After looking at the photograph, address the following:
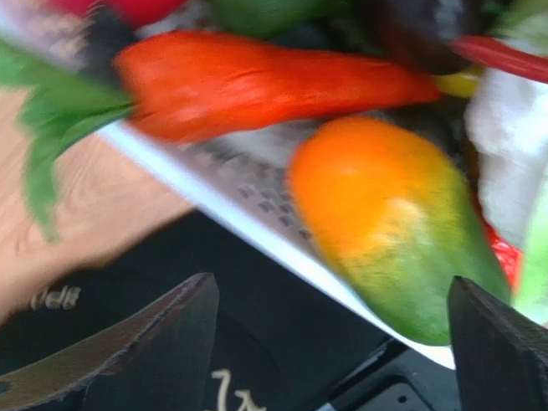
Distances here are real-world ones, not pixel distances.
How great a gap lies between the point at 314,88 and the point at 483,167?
7.3 centimetres

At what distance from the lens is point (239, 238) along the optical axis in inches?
12.62

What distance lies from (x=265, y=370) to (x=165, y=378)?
0.224 metres

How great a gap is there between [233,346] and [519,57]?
0.220m

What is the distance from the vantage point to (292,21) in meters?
0.212

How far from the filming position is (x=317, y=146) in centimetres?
21.0

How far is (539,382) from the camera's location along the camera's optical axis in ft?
0.248

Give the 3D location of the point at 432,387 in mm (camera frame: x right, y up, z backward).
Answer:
(112, -129, -370)

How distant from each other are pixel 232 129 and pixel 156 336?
4.66 inches

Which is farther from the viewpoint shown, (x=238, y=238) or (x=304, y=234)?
(x=238, y=238)

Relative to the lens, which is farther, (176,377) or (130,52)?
(130,52)

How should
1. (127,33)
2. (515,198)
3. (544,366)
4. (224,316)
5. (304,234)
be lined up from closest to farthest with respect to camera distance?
1. (544,366)
2. (515,198)
3. (127,33)
4. (304,234)
5. (224,316)

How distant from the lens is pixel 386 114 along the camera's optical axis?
23.5 centimetres

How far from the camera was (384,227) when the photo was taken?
7.98 inches

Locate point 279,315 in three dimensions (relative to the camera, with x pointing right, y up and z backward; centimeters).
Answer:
(0.4, -6.6, -32.9)

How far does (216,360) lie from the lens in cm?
29.5

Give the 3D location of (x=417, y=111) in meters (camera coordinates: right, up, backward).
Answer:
(0.065, 0.042, -0.241)

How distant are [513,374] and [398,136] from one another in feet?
0.440

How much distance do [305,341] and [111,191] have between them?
0.148 meters

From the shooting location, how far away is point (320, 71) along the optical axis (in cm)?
21.2

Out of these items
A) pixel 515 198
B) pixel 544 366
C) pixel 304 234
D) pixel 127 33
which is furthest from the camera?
pixel 304 234

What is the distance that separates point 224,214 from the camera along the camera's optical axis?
9.08 inches

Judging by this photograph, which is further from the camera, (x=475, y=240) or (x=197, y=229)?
(x=197, y=229)
